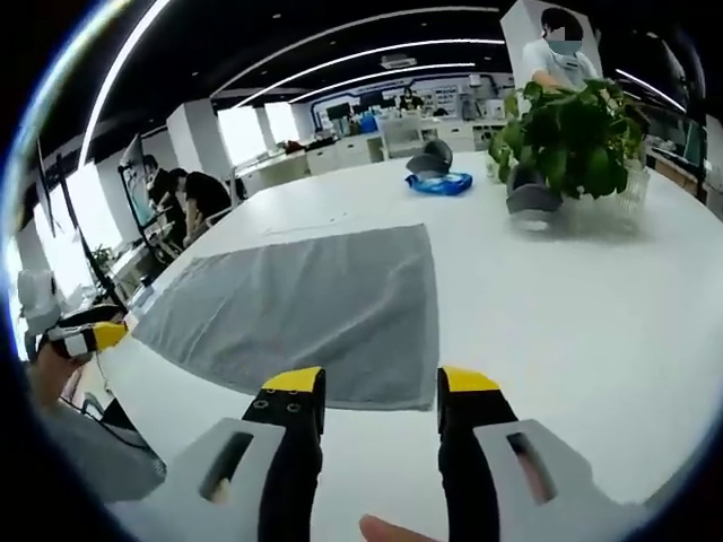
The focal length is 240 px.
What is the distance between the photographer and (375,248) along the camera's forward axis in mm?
412

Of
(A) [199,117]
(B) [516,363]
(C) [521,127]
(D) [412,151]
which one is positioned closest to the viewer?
(B) [516,363]

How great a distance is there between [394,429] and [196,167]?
16.790 feet

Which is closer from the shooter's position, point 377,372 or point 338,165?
point 377,372

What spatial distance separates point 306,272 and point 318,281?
41mm

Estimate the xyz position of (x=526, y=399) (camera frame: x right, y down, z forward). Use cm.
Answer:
(13.5, 11.9, 15.5)

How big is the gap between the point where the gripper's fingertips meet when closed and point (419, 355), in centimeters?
11.2

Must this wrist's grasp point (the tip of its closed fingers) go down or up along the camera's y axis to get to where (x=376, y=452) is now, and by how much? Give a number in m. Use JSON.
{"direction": "down", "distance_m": 0.100}

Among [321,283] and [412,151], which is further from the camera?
[412,151]

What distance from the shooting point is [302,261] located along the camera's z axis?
43.4 cm

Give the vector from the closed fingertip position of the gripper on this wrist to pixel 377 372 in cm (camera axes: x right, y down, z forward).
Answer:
(-0.8, 5.2, 9.4)

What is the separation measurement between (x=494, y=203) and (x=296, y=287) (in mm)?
433

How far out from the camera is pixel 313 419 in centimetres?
6.8

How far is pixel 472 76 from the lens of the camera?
13.682 feet

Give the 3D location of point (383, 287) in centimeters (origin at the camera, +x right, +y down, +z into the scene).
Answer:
(1.3, 3.1, 32.5)

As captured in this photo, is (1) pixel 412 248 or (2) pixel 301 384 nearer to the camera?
(2) pixel 301 384

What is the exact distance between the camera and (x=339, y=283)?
35.3cm

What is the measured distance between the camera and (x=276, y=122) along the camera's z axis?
5399 millimetres

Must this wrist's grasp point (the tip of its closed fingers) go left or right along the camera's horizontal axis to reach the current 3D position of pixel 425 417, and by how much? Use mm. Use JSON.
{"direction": "right", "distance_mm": 33}

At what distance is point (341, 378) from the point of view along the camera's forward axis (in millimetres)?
222

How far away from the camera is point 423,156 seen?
52.0 centimetres

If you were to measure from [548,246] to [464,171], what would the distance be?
46.6 cm

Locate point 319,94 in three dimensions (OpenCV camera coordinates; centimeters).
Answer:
(-155.7, -483.1, 540.4)

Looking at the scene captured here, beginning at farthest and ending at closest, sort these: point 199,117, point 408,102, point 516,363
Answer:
point 408,102 → point 199,117 → point 516,363

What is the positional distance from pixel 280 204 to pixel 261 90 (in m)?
5.910

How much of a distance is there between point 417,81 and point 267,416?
685.4cm

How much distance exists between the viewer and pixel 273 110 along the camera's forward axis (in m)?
5.234
